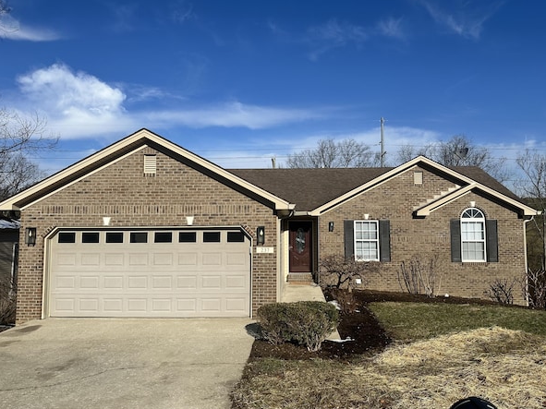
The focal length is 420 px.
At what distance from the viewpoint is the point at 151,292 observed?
10.4 m

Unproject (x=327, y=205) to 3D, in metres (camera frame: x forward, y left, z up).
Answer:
(15.19, -1.99, -0.03)

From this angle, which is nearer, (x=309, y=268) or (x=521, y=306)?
(x=521, y=306)

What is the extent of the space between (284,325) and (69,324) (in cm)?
543

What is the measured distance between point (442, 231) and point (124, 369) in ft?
38.9

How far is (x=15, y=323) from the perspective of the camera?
10437mm

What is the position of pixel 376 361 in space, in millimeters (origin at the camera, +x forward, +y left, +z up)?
(6990, -1732, -2627)

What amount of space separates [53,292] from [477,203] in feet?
44.7

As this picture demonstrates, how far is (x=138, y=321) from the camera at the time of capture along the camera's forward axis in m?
10.1

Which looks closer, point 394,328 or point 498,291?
point 394,328

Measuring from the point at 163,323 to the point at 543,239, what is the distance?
26838 millimetres

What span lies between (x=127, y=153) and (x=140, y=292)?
3.53m

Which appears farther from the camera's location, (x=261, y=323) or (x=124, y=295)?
(x=124, y=295)

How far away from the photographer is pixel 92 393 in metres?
5.80

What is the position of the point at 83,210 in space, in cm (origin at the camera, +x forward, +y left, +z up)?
(1058, 478, -16)

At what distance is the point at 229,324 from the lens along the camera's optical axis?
31.8ft

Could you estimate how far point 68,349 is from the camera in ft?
26.1

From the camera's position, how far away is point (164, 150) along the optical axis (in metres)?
10.7

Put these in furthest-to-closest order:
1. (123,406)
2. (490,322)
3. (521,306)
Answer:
(521,306)
(490,322)
(123,406)

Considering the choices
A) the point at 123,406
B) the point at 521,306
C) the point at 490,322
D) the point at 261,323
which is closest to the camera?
the point at 123,406

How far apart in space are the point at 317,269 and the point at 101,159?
28.4 ft

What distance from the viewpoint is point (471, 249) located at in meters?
14.8

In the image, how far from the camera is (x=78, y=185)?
10662 millimetres
